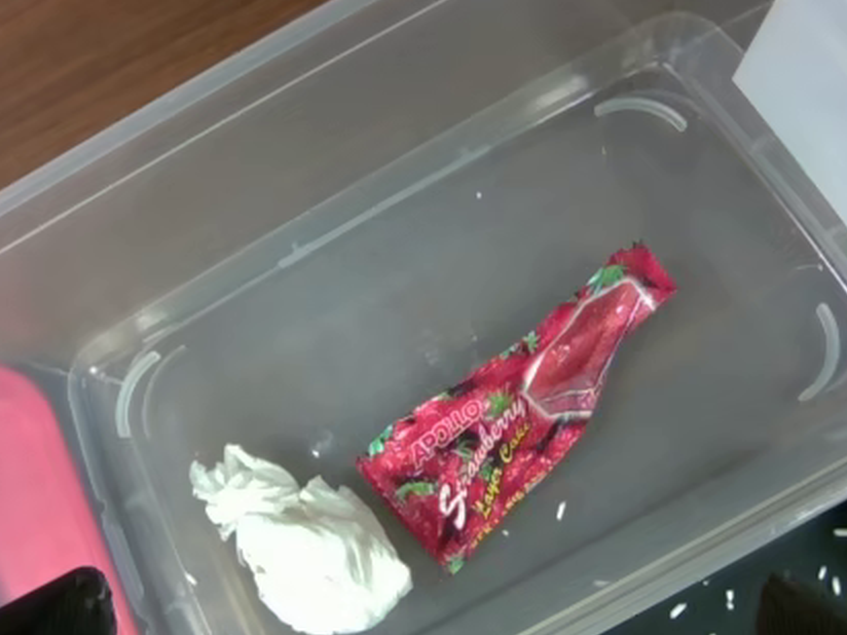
(1) How far forward must the end effector still travel before its fingertips come level with the red wrapper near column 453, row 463 in millimetres?
Solution: roughly 137 mm
(2) How far should the hand move laterally to line up with the red wrapper in millimetres?
Solution: 7 mm right
